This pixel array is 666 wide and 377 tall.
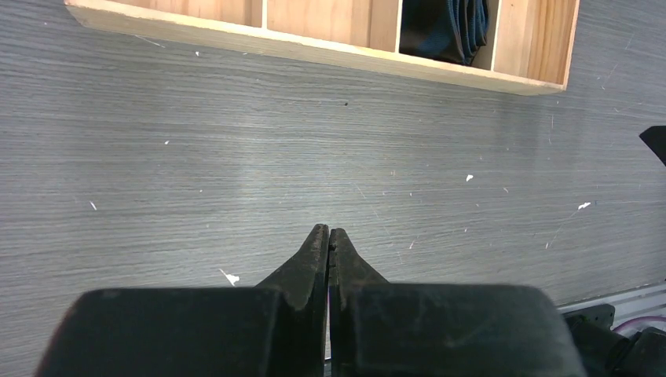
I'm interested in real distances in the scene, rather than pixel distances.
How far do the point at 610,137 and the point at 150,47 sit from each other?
0.59 m

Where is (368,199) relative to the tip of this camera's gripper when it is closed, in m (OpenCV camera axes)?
(0.038, -0.009, 0.191)

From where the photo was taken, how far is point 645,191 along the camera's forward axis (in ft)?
1.81

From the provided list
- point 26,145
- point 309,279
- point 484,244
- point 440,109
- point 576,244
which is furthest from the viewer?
point 576,244

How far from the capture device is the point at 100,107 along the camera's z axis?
24.0cm

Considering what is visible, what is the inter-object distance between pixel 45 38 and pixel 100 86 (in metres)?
0.04

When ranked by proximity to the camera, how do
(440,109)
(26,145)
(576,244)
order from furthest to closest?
1. (576,244)
2. (440,109)
3. (26,145)

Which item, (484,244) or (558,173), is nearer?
(484,244)

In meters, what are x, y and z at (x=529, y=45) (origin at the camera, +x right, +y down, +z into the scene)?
(0.231, -0.169, 0.393)

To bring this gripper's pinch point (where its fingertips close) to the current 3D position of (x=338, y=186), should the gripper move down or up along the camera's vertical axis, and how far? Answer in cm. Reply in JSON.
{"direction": "up", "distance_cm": 2.2}

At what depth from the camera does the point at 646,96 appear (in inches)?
20.19

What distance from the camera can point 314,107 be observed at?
303 millimetres

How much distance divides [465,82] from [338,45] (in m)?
0.16

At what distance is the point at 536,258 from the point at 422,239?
0.672 ft

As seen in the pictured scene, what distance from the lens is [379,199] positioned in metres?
0.35

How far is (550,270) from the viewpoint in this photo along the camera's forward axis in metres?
0.48

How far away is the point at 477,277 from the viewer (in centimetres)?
42.3

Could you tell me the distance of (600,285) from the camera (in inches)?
21.25

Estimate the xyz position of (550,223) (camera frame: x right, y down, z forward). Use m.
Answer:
(0.300, 0.045, 0.464)

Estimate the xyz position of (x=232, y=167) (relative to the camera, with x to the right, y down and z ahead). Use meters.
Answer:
(-0.084, -0.019, 0.283)

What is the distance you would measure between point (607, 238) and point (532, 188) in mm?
209

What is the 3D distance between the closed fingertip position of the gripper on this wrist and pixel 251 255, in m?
0.17

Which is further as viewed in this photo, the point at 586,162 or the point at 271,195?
the point at 586,162

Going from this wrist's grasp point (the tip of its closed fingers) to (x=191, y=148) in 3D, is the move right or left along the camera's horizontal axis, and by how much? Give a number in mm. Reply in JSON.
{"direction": "left", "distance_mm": 110}

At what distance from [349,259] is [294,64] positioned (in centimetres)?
23.3

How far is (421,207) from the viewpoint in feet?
1.21

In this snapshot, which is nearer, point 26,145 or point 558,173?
point 26,145
